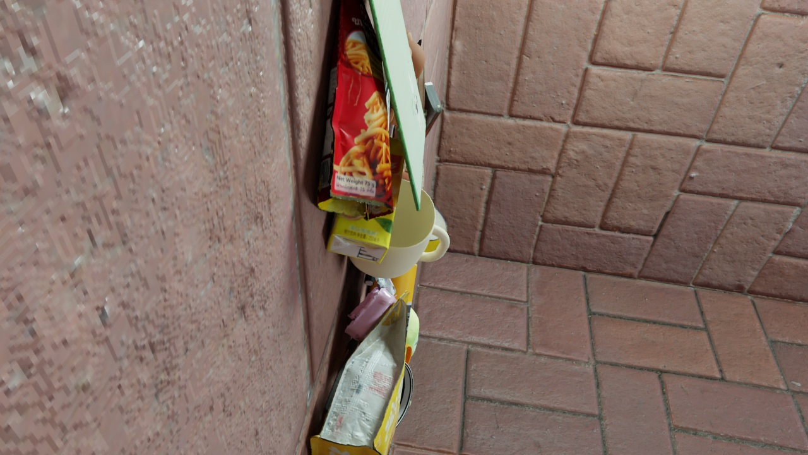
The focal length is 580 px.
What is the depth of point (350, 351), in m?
0.77
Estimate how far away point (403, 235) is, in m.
0.62
